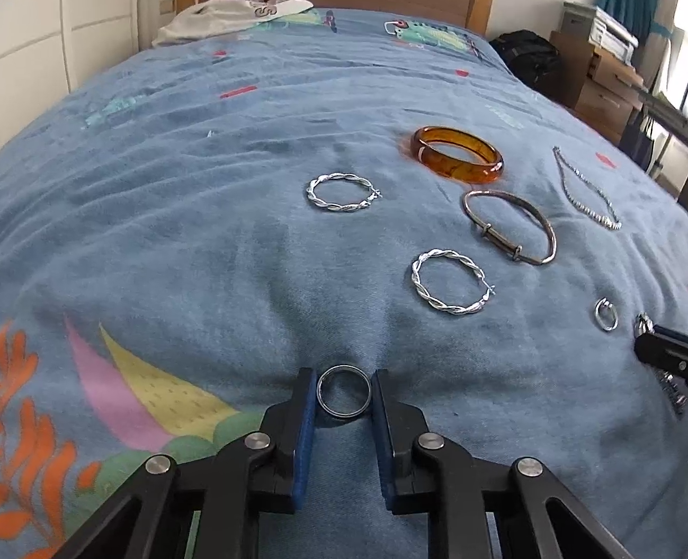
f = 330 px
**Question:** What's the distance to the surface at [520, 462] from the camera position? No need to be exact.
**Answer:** 6 cm

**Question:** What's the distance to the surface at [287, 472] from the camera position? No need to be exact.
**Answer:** 7 cm

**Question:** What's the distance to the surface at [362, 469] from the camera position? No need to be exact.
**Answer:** 9 cm

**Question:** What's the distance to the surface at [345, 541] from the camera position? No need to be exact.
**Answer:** 8 cm

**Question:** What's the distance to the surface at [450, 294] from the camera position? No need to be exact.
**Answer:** 14 cm

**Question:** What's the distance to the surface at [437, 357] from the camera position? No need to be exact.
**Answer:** 12 cm

